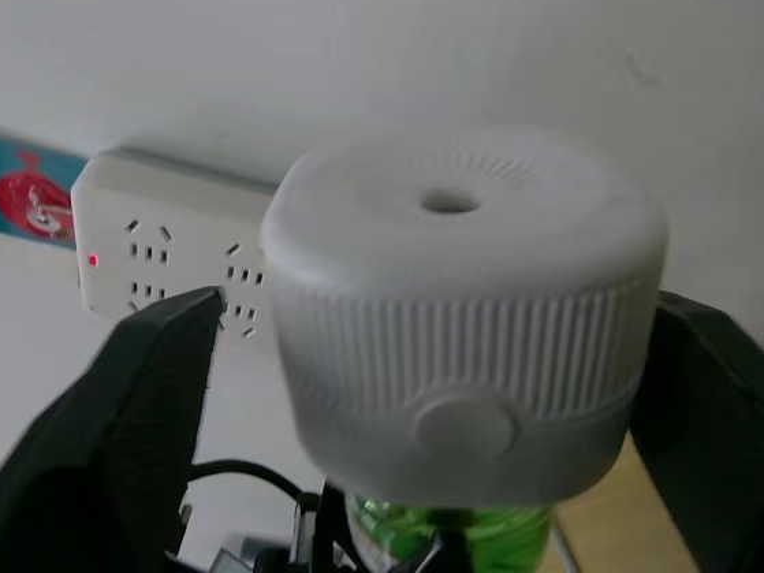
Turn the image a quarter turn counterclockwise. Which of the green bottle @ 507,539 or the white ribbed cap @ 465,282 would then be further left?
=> the white ribbed cap
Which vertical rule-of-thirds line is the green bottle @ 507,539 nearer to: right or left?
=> right
